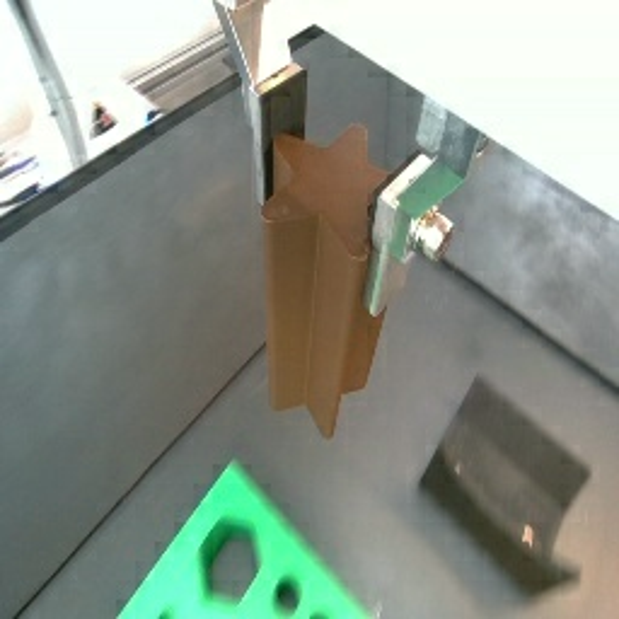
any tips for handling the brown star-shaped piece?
keep it upright and grip it firmly
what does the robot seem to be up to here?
it looks like it's doing a peg insertion task with shaped pieces and a board with holes.
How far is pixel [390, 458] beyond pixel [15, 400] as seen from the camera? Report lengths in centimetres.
7.5 centimetres
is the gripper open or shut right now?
it's closed around the brown piece.
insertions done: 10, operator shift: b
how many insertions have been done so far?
10 insertions have been done.
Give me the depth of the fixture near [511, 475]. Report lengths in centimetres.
38.5 centimetres
